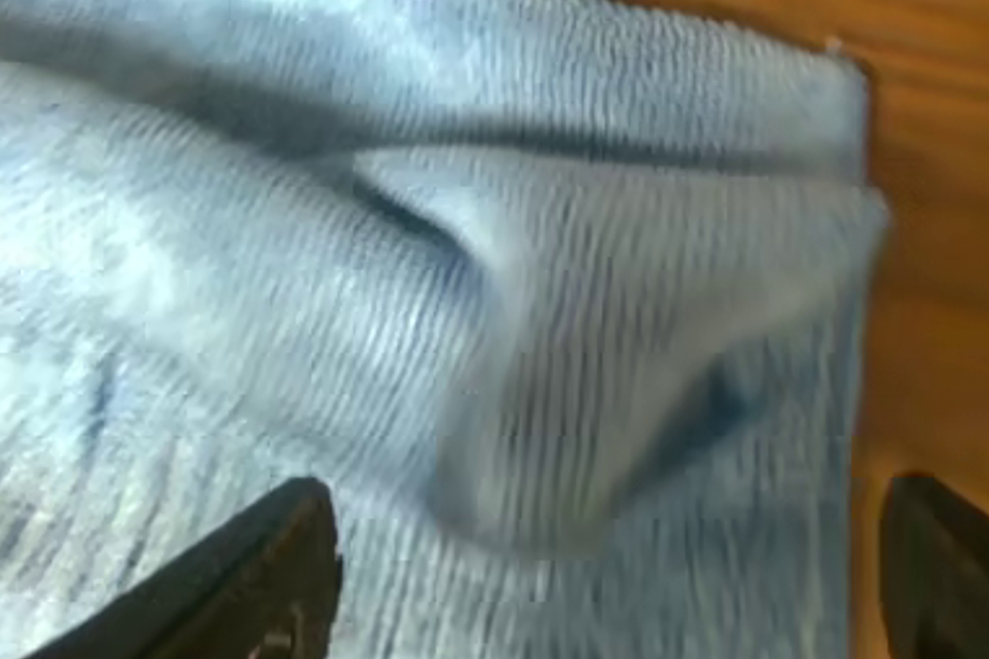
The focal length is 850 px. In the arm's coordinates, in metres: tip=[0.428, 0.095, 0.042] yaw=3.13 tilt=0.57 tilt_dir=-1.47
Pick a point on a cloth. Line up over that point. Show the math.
Cloth: at (253, 214)
Going straight down, the gripper lands at: (606, 503)
Gap right in the image ≈ -0.053 m
Gap up in the image ≈ 0.041 m
Image right, in the arm's axes = (cos(yaw), sin(yaw)) = (cos(3.13), sin(3.13)) = (-1.000, 0.012)
Image up, in the arm's axes = (-sin(yaw), cos(yaw)) = (-0.012, -1.000)
Move = gap right · image right + gap up · image up = -0.053 · (-1.000, 0.012) + 0.041 · (-0.012, -1.000) = (0.053, -0.042) m
Goal = tip + move = (0.428, 0.095) + (0.053, -0.042) = (0.481, 0.053) m
Length of the move = √(0.053² + (-0.042)²) = 0.068 m
Already lined up (within 0.02 m)? 0.068 ≥ 0.02, so no
